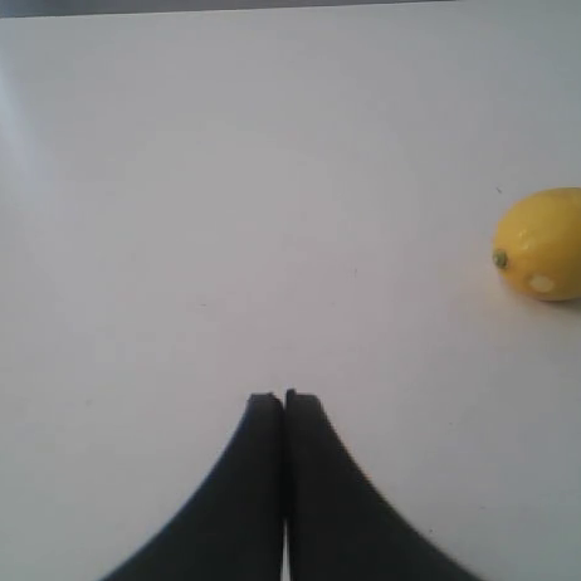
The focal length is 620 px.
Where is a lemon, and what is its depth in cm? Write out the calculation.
Position in the image: (560, 243)
Edge pixels: (562, 188), (562, 301)
Apparent size = 301 - 188 = 113 px
Physical size ~ 5.5 cm
Distance from the camera = focal length * physical size / apparent size = 620 * 5.5 / 113 = 30.2 cm
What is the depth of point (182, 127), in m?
0.476
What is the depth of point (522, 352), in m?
0.297
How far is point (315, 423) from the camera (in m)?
0.107
